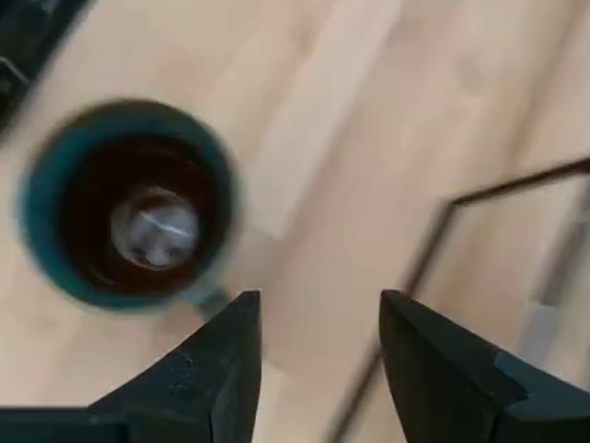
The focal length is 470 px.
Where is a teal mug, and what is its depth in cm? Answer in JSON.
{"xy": [129, 190], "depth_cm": 25.6}
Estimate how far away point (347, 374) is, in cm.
31.8
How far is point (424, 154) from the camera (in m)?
0.350
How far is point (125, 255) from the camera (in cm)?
26.7
